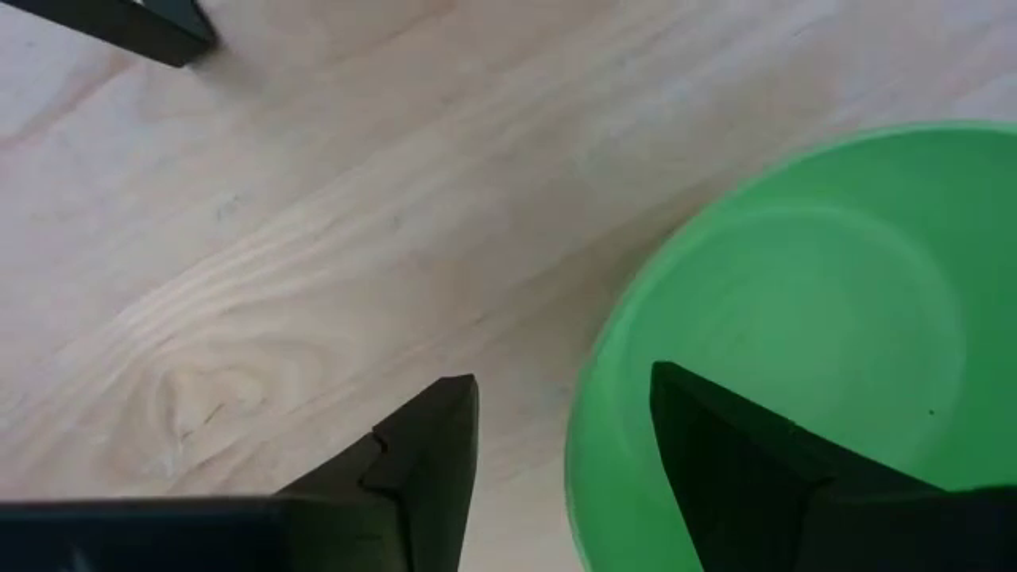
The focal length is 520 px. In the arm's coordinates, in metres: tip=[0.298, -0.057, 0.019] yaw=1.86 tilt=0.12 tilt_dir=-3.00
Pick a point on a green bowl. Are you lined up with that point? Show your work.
Green bowl: at (823, 296)
Going straight down, the gripper lands at: (550, 341)
Offset right in the picture ≈ 0.069 m
Offset up in the picture ≈ 0.012 m
Picture right, in the arm's axes = (cos(yaw), sin(yaw)) = (cos(1.86), sin(1.86)) = (-0.285, 0.958)
Picture up, in the arm's axes = (-sin(yaw), cos(yaw)) = (-0.958, -0.285)
Move = offset right * picture right + offset up * picture up = 0.069 * (-0.285, 0.958) + 0.012 * (-0.958, -0.285) = (-0.031, 0.063) m
New position = tip + move = (0.298, -0.057) + (-0.031, 0.063) = (0.267, 0.006) m
Length of the move = sqrt((-0.031)^2 + 0.063^2) = 0.070 m
Lined up (within 0.02 m)? 0.070 >= 0.02, so no
